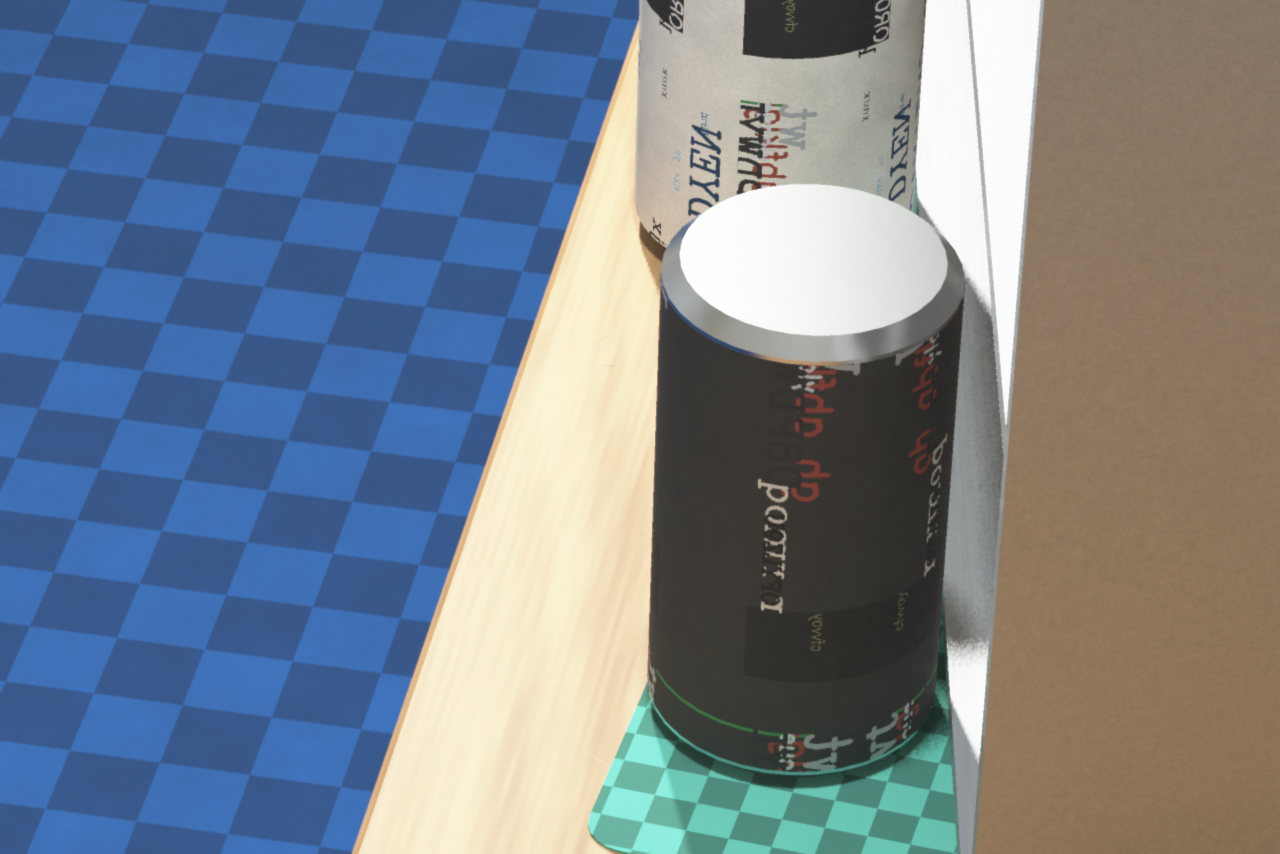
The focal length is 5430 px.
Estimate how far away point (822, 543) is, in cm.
118.0
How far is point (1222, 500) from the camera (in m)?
1.088
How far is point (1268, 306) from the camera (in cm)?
106.0
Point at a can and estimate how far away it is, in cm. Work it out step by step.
Position in the image: (802, 477)
Edges: (796, 776), (815, 184)
Apparent size = sqrt((815 - 796)^2 + (776 - 184)^2) = 592 px
Actual size ≈ 13.3 cm
Distance from the camera = focal length * actual size / apparent size = 5430 * 13.3 / 592 = 122.0 cm
